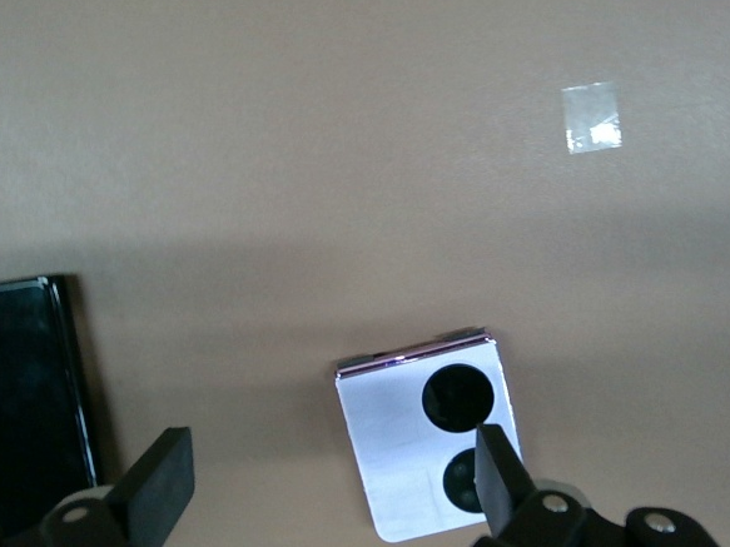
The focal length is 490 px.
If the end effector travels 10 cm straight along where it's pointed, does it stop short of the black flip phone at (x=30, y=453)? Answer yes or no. no
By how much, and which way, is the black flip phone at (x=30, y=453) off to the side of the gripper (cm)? left 14.5 cm
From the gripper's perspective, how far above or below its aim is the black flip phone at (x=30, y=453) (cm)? down 3.6 cm
